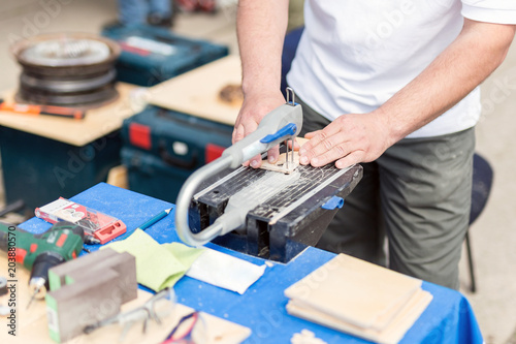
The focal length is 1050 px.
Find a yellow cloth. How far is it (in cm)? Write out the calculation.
Position in the image: (157, 259)
Edges: (106, 245), (189, 268)
Size in pixels = sqrt((189 - 106)^2 + (268 - 245)^2) = 86 px
True size ≈ 16.8 cm
Depth = focal length * true size / size in pixels = 1050 * 16.8 / 86 = 205.1 cm
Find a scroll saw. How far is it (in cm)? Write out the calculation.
Position in the image: (262, 195)
Edges: (175, 222), (359, 166)
Size in pixels = sqrt((359 - 175)^2 + (222 - 166)^2) = 192 px
True size ≈ 39.0 cm
Depth = focal length * true size / size in pixels = 1050 * 39.0 / 192 = 213.3 cm
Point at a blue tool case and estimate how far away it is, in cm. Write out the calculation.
Position in the image: (158, 54)
Edges: (102, 34), (227, 54)
Size in pixels = sqrt((227 - 102)^2 + (54 - 34)^2) = 127 px
True size ≈ 48.3 cm
Depth = focal length * true size / size in pixels = 1050 * 48.3 / 127 = 399.3 cm
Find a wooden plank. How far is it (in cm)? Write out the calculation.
Position in the image: (354, 290)
Edges: (287, 288), (415, 292)
Size in pixels = sqrt((415 - 287)^2 + (292 - 288)^2) = 128 px
True size ≈ 23.7 cm
Depth = focal length * true size / size in pixels = 1050 * 23.7 / 128 = 194.4 cm
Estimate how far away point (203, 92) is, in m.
3.64
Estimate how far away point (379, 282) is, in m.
1.98
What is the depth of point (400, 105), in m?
2.29
